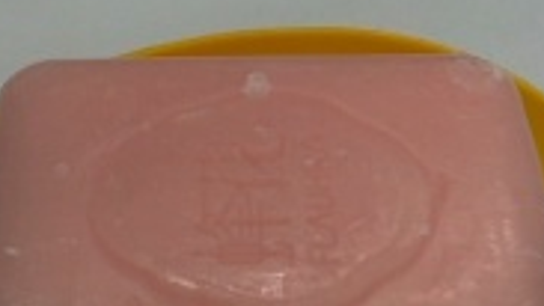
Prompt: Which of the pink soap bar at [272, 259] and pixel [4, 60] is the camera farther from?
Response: Probably pixel [4, 60].

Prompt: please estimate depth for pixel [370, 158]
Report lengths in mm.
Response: About 80 mm.

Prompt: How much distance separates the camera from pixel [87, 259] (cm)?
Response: About 7.1 cm from the camera.

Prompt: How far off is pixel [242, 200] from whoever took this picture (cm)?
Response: Looks like 7.5 cm.

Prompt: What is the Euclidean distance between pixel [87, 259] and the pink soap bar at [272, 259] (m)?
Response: Looks like 0.021 m.

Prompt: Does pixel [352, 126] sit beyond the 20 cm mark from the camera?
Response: no

